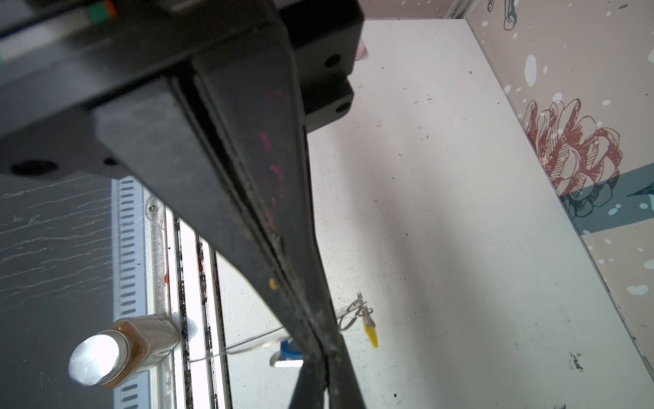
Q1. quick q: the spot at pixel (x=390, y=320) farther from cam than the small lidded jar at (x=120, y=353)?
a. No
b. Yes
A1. b. Yes

